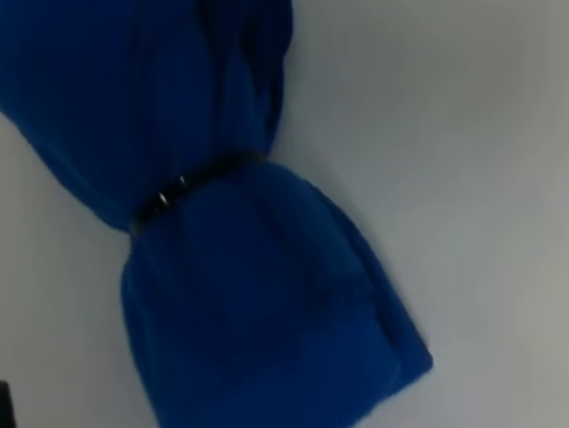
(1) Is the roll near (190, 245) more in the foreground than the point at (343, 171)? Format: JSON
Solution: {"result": true}
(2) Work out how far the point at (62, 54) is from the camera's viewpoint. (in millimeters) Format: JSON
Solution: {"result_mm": 210}
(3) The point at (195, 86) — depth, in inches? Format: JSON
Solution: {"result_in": 8}
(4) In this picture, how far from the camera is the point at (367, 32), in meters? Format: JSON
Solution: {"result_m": 0.25}
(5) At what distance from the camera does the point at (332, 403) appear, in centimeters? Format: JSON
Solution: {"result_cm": 20}
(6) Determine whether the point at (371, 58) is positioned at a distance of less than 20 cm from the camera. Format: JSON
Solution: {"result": false}
